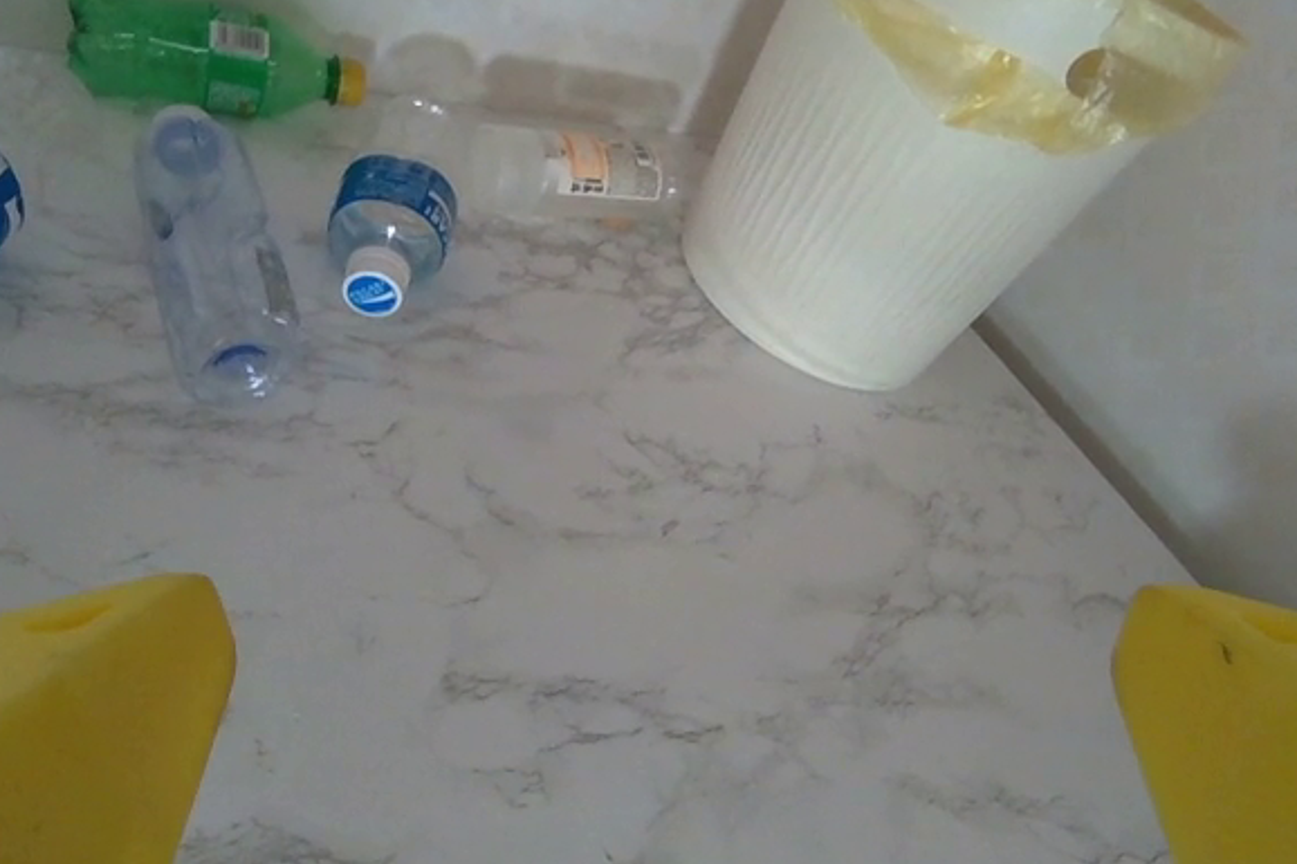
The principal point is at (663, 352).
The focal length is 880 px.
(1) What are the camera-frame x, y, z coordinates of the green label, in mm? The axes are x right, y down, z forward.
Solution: (-246, -180, 507)
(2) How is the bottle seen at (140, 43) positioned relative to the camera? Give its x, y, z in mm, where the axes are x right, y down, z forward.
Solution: (-292, -173, 486)
